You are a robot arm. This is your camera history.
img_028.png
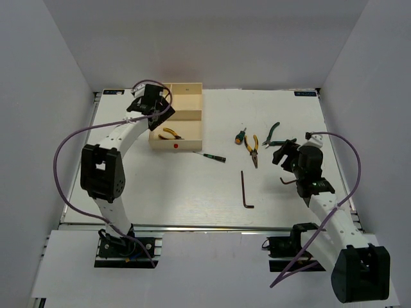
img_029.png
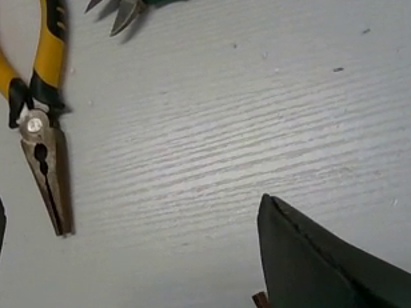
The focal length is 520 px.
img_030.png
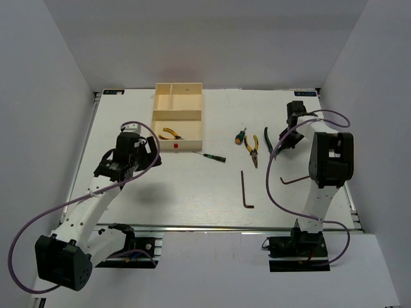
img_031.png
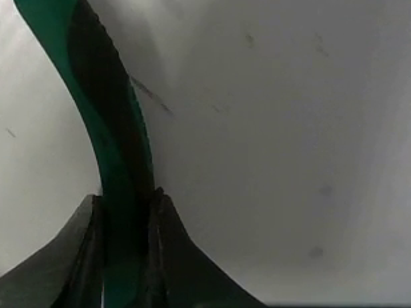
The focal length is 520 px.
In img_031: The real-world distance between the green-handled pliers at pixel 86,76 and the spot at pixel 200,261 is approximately 5 centimeters.
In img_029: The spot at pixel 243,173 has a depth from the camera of 26 centimeters.
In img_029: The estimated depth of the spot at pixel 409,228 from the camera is 23 centimeters.
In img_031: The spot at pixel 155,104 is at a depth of 14 centimeters.
